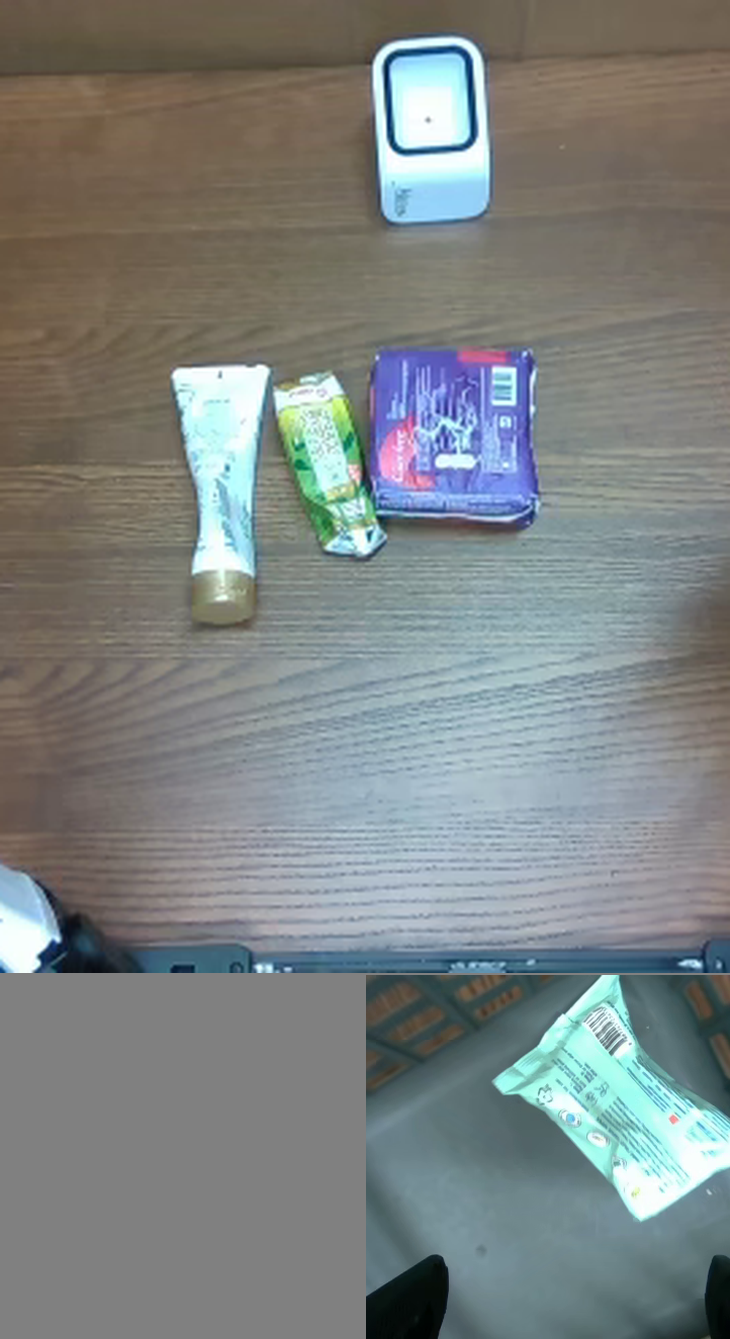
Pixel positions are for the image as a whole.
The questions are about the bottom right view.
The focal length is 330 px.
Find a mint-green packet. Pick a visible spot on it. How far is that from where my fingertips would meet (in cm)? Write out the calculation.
Where the fingertips would meet: at (569, 1275), depth ≈ 9.5 cm
Mint-green packet: at (626, 1096), depth ≈ 17.4 cm
Ahead = object depth - fingertip depth = 17.4 - 9.5 = 7.9 cm
Right of the fingertips ≈ 3.0 cm
Down from the fingertips ≈ -6.7 cm
Straight-line distance = √(ahead² + right² + down²) = √(7.9² + 3.0² + (-6.7)²) = 10.8 cm
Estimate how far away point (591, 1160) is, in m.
0.19
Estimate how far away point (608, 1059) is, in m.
0.17
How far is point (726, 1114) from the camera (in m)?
0.19
